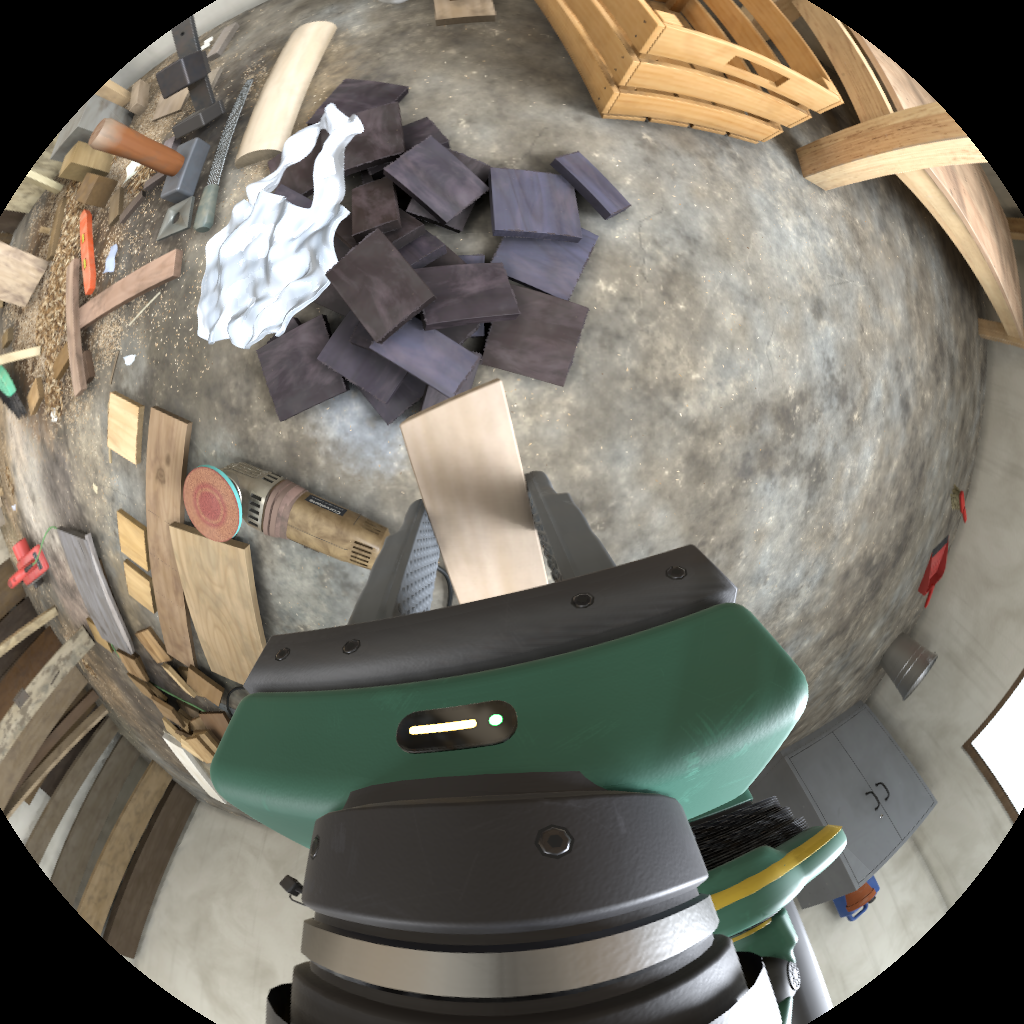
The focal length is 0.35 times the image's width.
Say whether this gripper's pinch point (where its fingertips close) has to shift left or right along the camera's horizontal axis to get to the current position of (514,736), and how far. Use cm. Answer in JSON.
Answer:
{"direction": "right", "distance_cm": 1.6}

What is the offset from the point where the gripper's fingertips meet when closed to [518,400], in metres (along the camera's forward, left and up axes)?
(0.231, -0.024, 0.132)

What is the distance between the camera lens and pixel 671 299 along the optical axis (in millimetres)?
374

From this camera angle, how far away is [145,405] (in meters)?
0.341

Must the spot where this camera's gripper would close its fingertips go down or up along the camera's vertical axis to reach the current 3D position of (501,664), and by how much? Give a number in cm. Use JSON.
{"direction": "down", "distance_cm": 3.0}

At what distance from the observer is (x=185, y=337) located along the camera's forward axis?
31.8 centimetres

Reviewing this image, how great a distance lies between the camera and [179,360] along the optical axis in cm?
32.9

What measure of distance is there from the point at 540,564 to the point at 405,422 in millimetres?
96

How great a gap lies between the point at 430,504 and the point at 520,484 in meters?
0.043

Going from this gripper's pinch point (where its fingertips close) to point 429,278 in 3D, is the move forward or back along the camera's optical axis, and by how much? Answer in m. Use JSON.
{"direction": "forward", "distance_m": 0.109}

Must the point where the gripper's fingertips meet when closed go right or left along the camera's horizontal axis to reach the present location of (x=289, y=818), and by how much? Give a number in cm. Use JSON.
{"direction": "left", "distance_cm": 2.2}

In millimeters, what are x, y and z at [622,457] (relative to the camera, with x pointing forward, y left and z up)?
(456, -147, 73)

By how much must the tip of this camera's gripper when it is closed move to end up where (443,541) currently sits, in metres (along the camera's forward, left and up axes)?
(-0.014, 0.017, -0.017)

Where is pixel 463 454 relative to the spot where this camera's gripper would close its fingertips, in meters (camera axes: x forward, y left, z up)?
(-0.030, 0.005, 0.022)

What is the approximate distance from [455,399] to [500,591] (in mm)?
100

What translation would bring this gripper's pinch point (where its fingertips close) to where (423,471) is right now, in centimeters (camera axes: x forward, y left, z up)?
(-2.9, 2.4, 1.5)

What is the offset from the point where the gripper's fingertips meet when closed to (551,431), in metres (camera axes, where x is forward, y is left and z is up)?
(0.250, -0.065, 0.097)

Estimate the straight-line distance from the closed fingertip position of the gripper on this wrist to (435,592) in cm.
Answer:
36.6

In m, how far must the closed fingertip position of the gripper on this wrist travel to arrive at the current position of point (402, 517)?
0.307

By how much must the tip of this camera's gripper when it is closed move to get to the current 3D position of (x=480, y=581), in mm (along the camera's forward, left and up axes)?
(-3, 0, -39)
